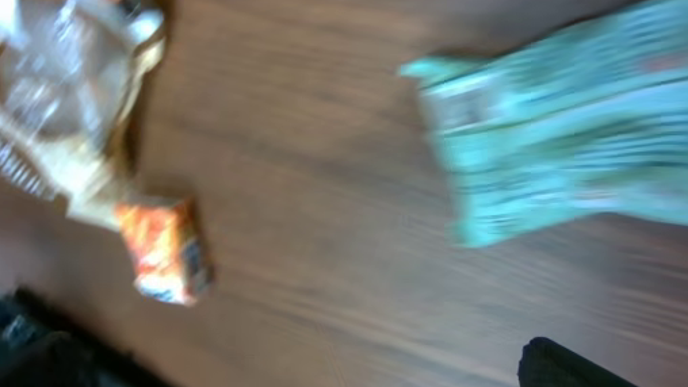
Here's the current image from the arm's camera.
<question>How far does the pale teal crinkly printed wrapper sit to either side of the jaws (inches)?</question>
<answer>Estimate: 3 inches to the right.</answer>
